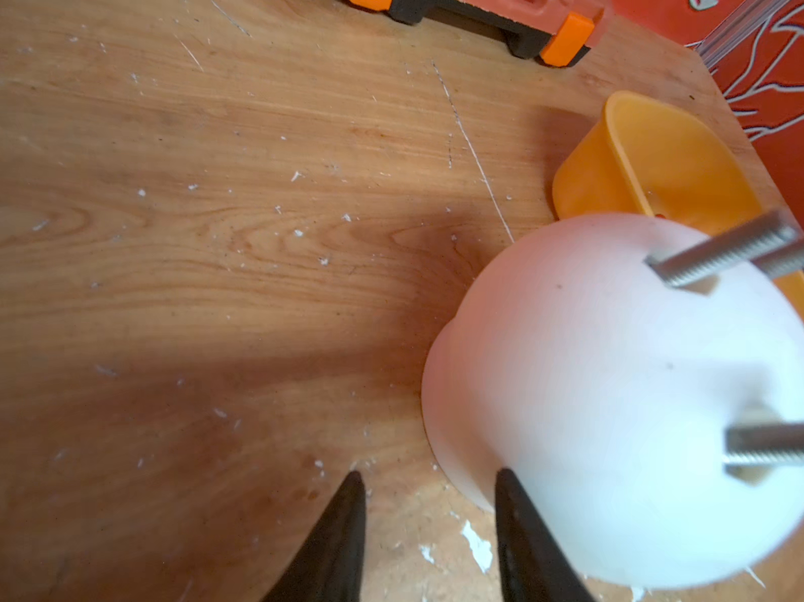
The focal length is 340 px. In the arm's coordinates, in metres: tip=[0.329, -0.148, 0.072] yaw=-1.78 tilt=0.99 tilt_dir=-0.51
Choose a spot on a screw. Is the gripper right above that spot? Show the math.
Screw: pixel (757, 237)
Spot straight below the gripper: (372, 482)
Offset right in the image ≈ 0.048 m
Offset up in the image ≈ 0.047 m
Image right, in the arm's axes = (cos(yaw), sin(yaw)) = (cos(-1.78), sin(-1.78)) = (-0.208, -0.978)
Image up, in the arm's axes = (-sin(yaw), cos(yaw)) = (0.978, -0.208)
Move = offset right × image right + offset up × image up = 0.048 × (-0.208, -0.978) + 0.047 × (0.978, -0.208) = (0.036, -0.057) m
New position = tip + move = (0.329, -0.148) + (0.036, -0.057) = (0.365, -0.205) m
Distance to move = √(0.036² + (-0.057)²) = 0.067 m
Lined up (within 0.02 m)? 0.067 ≥ 0.02, so no
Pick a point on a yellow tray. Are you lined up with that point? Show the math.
Yellow tray: pixel (649, 163)
Spot straight below the gripper: (372, 482)
Offset right in the image ≈ 0.218 m
Offset up in the image ≈ 0.224 m
Image right, in the arm's axes = (cos(yaw), sin(yaw)) = (cos(-1.78), sin(-1.78)) = (-0.208, -0.978)
Image up, in the arm's axes = (-sin(yaw), cos(yaw)) = (0.978, -0.208)
Move = offset right × image right + offset up × image up = 0.218 × (-0.208, -0.978) + 0.224 × (0.978, -0.208) = (0.174, -0.260) m
New position = tip + move = (0.329, -0.148) + (0.174, -0.260) = (0.503, -0.408) m
Distance to move = √(0.174² + (-0.260)²) = 0.313 m
Lined up (within 0.02 m)? 0.313 ≥ 0.02, so no
